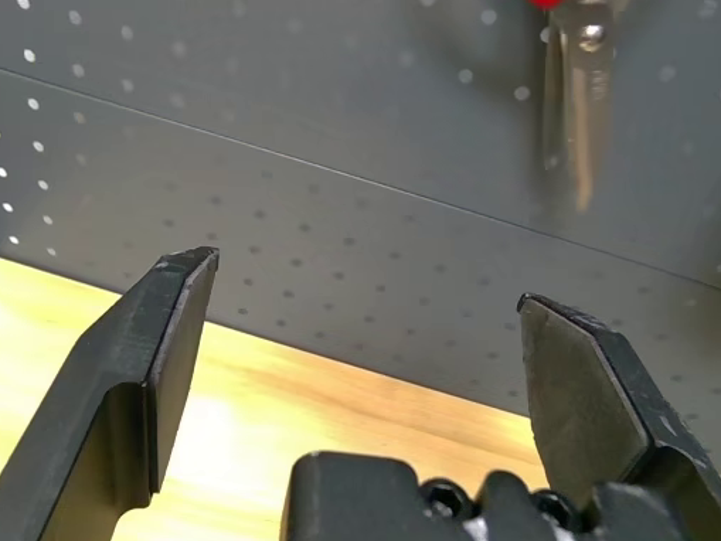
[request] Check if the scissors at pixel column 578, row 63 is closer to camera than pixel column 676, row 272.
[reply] Yep.
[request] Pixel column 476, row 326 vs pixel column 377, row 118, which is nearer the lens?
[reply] Pixel column 377, row 118.
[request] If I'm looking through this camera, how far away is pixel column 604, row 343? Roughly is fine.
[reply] 10 cm.
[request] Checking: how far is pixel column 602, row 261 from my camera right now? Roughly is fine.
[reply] 27 cm.
